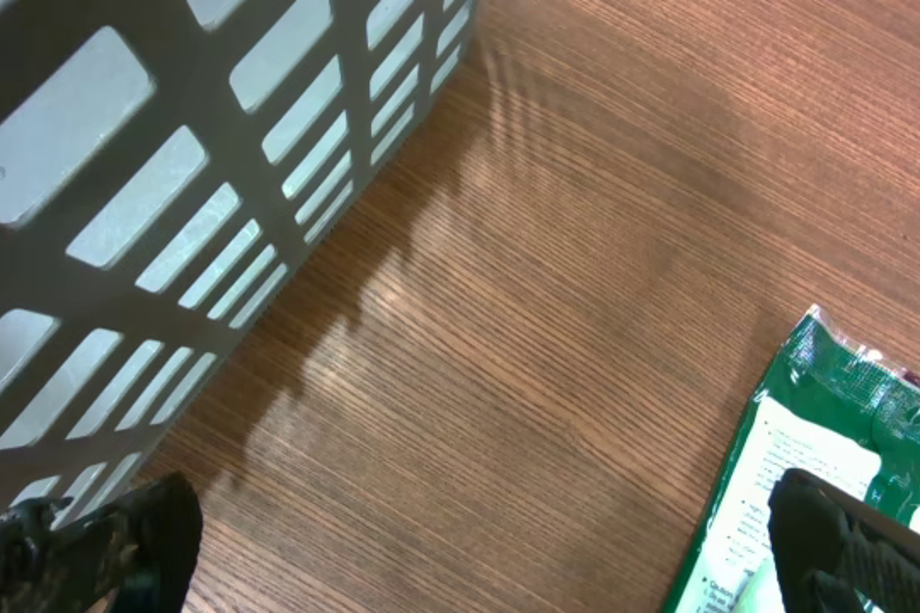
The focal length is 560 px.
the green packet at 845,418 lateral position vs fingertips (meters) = 0.151 right
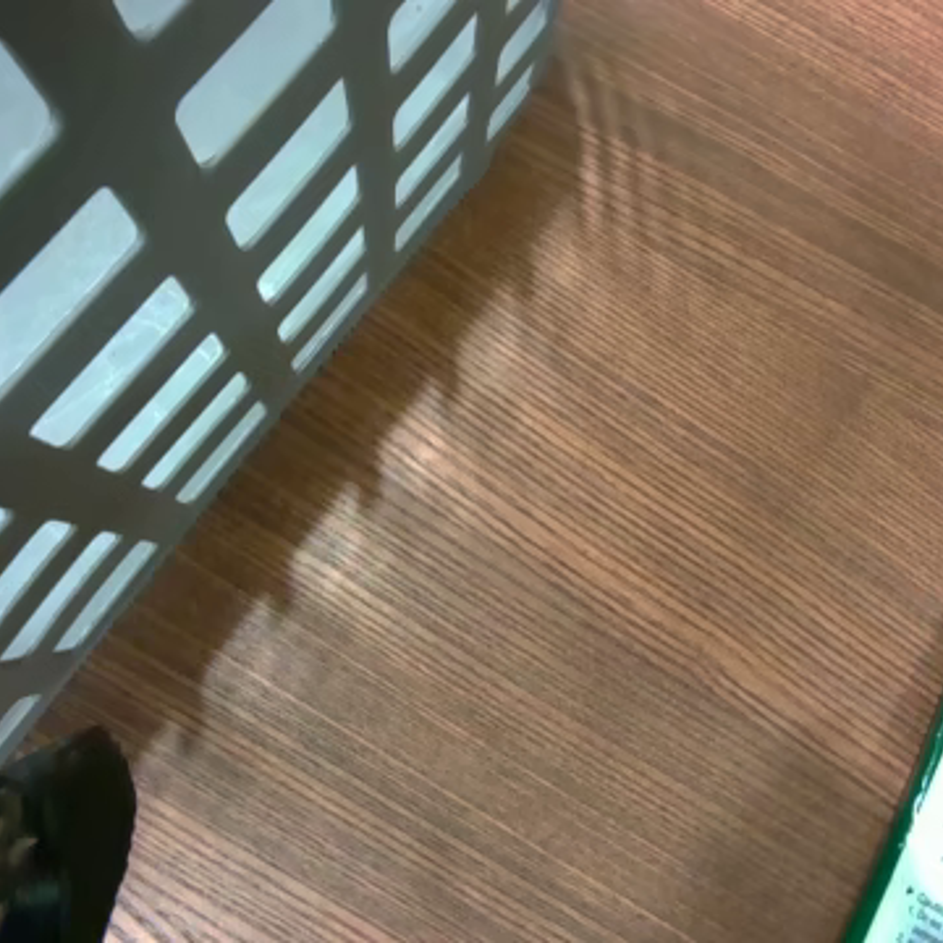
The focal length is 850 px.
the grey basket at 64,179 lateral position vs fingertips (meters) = 0.052 left
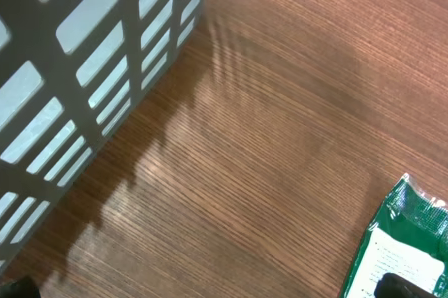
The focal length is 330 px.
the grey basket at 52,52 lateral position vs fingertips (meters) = 0.044 left
